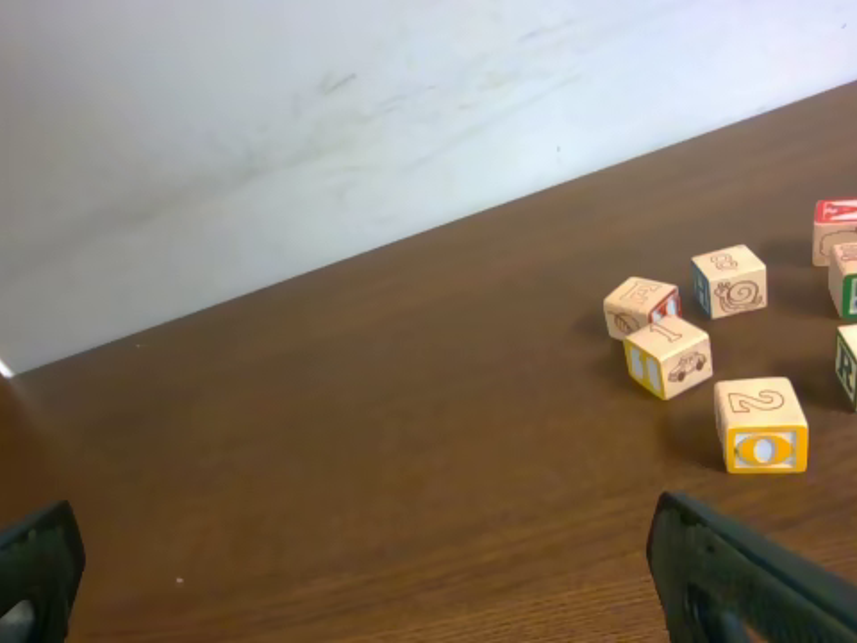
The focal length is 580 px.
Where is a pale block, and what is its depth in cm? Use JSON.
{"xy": [763, 425], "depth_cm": 24.1}
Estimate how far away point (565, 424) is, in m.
0.321
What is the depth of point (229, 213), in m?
0.619
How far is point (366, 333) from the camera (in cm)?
48.9
